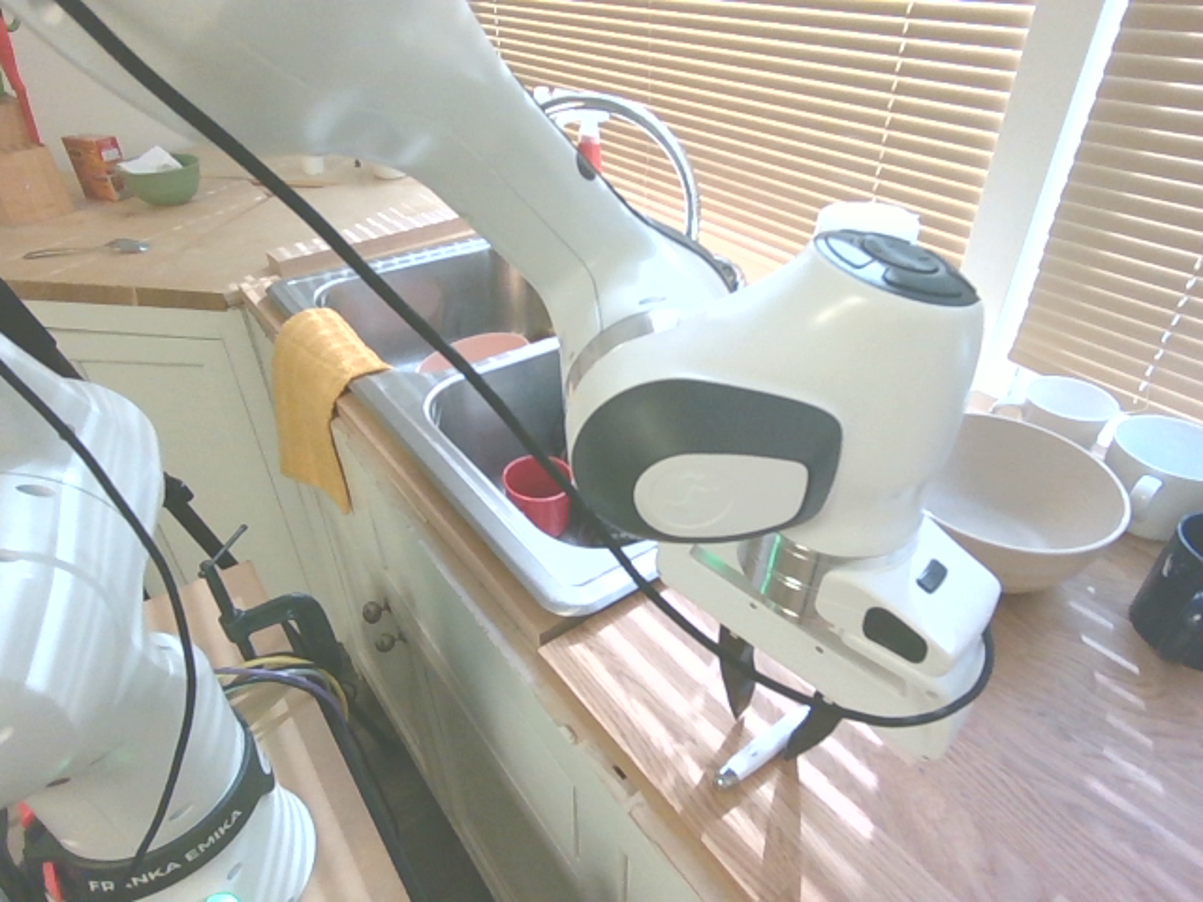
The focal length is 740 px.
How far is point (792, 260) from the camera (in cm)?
30.4
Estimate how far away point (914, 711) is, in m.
0.38
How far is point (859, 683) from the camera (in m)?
0.40
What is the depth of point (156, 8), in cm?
18.5
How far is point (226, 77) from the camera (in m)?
0.20
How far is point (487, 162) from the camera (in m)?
0.33
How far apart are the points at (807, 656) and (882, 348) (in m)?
0.21
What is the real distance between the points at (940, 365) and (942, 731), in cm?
19.2
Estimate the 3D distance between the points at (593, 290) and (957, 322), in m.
0.16
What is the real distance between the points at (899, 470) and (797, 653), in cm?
15.4
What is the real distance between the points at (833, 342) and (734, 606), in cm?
21.1
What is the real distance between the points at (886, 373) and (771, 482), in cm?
6.1
